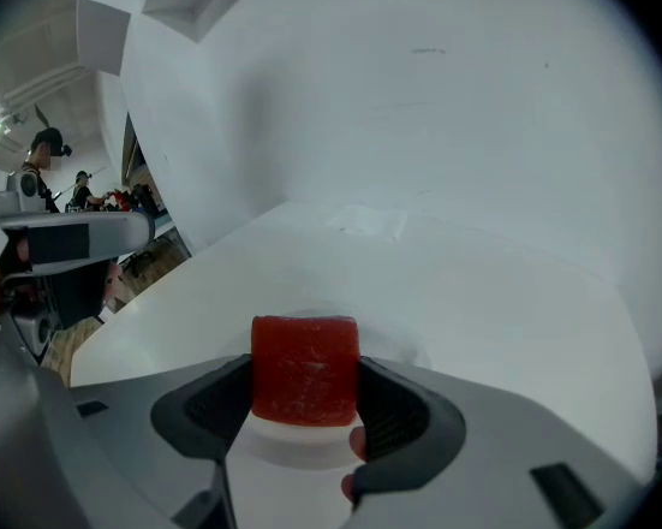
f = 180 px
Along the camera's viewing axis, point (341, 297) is 20.5 cm out.
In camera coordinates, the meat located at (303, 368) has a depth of 9.8 cm.
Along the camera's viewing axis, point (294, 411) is 9.5 cm out.
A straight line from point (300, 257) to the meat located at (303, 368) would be 18.7 cm long.
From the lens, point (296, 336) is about 10.2 cm away.
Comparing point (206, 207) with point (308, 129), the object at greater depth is point (206, 207).
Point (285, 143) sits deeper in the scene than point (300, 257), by 9.6 cm.
